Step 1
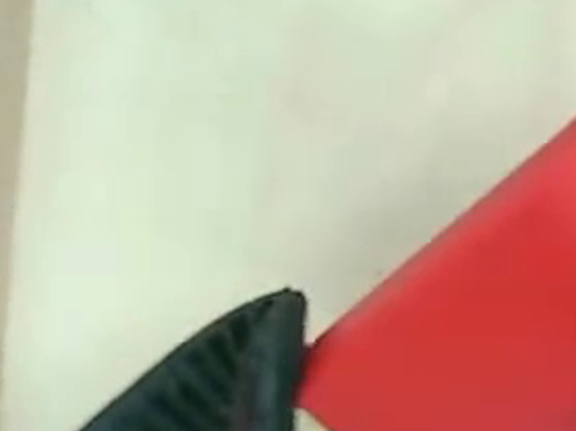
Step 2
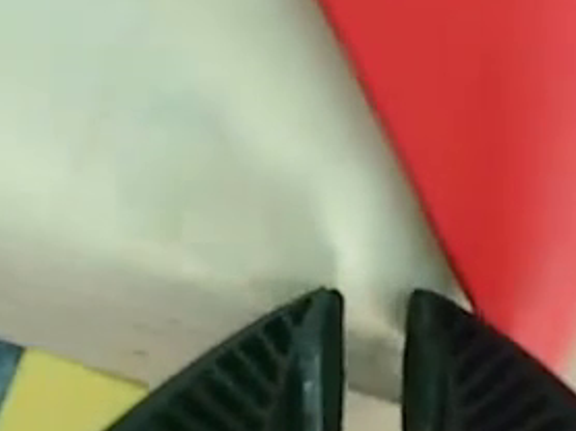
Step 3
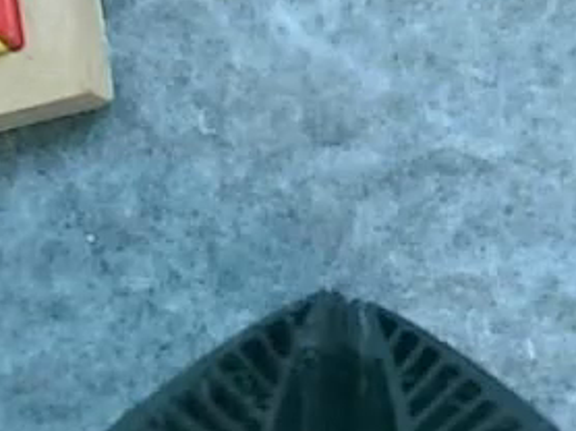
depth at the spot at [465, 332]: 13.3 centimetres
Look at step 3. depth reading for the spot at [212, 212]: 14.4 centimetres
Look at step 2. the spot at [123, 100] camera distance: 11.3 centimetres
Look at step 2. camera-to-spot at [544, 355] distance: 11.7 centimetres
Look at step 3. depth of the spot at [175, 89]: 14.6 centimetres
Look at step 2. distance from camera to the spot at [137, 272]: 12.4 centimetres
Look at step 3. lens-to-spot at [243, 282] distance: 14.2 centimetres
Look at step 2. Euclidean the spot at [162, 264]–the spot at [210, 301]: 0.8 centimetres
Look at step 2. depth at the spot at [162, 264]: 12.5 centimetres
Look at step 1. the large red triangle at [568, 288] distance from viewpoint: 10.2 centimetres
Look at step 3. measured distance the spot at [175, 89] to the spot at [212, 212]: 2.0 centimetres
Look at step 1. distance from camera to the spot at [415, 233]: 13.3 centimetres
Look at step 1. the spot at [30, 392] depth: 14.7 centimetres
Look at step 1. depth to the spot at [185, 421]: 9.8 centimetres
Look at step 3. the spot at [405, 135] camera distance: 13.7 centimetres
